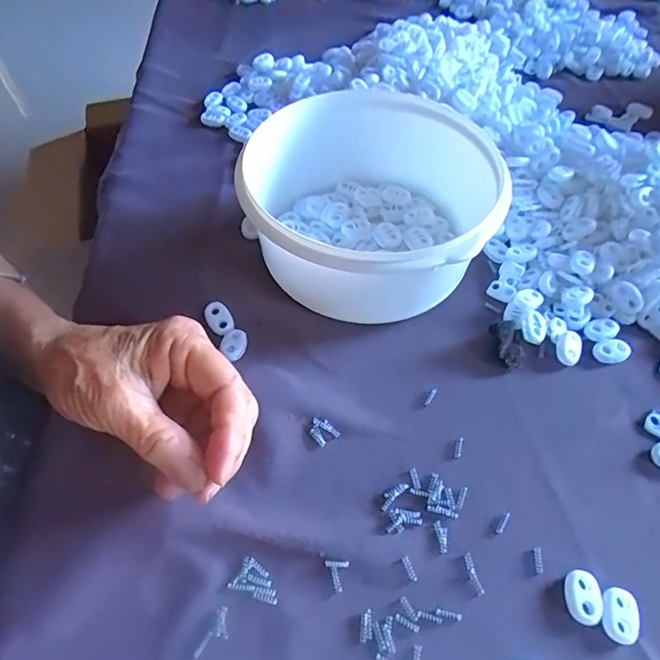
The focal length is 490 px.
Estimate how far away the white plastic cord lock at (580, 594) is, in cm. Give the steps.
Opposite edges: (577, 569), (589, 626)
Real span ≈ 2.7 cm
Span in pixels = √((589 − 577)² + (626 − 569)²) = 58 px
Depth = focal length × real span ÷ span in pixels = 490 × 2.7 ÷ 58 = 22.8 cm
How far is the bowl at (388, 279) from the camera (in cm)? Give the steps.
Opposite edges: (236, 196), (511, 196)
Real span ≈ 18.5 cm
Span in pixels = 511 − 236 = 275 px
Depth = focal length × real span ÷ span in pixels = 490 × 18.5 ÷ 275 = 33.0 cm
